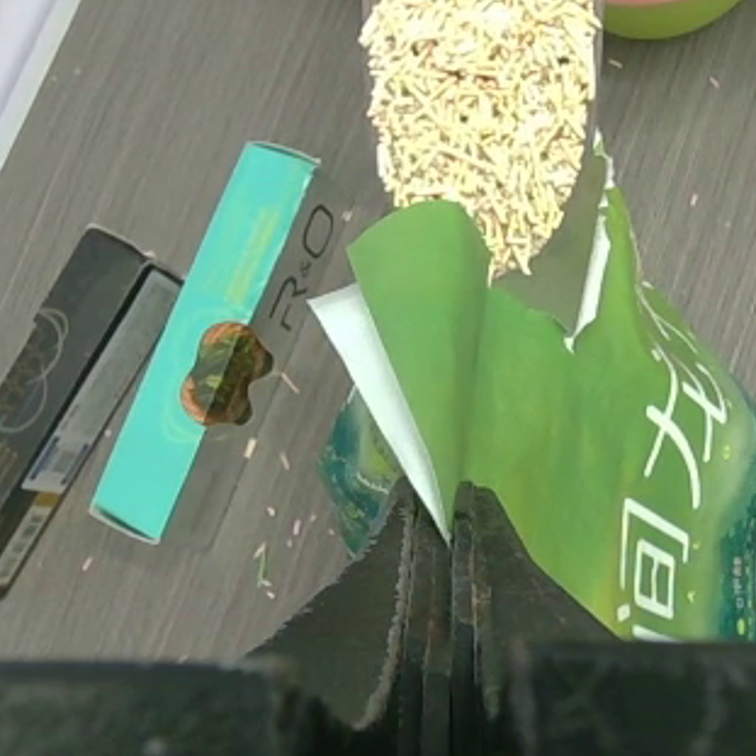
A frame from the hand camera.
Query: Relative to the green bag at pixel (642, 477), is steering to the left a move toward or away from it? Return JSON.
Result: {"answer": "away from"}
Query: Reading the photo left to right like a line of English text, do you come to the black box at pixel (20, 453) after or before the photo's centre? Return JSON.
Result: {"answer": "before"}
